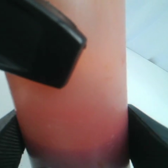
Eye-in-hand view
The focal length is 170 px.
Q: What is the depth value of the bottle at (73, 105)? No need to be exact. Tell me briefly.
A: The depth is 78 mm.
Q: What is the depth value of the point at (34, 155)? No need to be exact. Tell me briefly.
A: The depth is 95 mm.
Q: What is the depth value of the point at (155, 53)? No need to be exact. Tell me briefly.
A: The depth is 609 mm.
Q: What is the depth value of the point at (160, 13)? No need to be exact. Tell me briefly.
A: The depth is 527 mm.
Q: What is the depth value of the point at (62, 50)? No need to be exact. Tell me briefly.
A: The depth is 62 mm.
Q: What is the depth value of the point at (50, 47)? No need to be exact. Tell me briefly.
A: The depth is 61 mm.
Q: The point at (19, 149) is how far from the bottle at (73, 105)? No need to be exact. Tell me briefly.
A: Estimated: 48 mm.
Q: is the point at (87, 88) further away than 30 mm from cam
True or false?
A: true
